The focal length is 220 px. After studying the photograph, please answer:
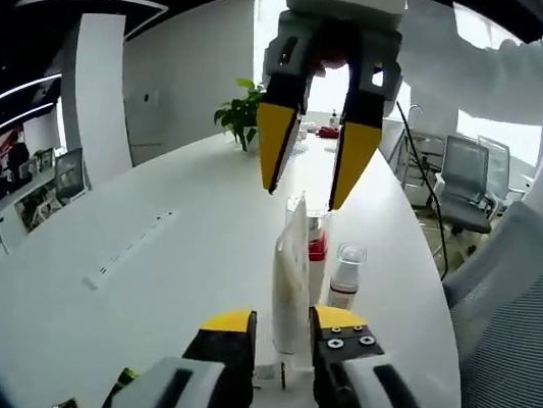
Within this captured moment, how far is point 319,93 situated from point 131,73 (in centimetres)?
309.4

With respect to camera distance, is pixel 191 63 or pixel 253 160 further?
pixel 191 63

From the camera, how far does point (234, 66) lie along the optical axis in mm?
2212

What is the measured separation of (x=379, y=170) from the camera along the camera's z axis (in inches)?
30.35

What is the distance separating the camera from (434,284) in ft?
0.882

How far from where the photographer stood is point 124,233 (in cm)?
43.4

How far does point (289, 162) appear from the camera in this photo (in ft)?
2.788

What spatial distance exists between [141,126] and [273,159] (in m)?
3.755

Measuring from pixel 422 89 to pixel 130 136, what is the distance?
4.318 metres

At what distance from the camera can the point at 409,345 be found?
0.621 ft

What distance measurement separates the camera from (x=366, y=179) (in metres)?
0.686

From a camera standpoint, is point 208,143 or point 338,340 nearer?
point 338,340

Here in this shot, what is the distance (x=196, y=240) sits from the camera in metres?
0.415

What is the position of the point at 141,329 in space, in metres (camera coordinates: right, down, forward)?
(-0.187, 0.175, 0.224)

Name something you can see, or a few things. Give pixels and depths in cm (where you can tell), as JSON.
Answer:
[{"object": "bottle", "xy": [343, 275], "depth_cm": 19.4}, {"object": "plant", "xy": [243, 117], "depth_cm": 89.9}, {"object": "table", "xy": [167, 270], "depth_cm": 33.4}, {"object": "tube", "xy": [288, 281]}]

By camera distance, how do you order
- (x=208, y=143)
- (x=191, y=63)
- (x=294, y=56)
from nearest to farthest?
(x=294, y=56) < (x=208, y=143) < (x=191, y=63)

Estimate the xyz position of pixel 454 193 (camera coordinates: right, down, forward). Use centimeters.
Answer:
(152.6, -10.2, 131.4)

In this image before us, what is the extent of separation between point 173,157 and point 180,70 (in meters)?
2.236
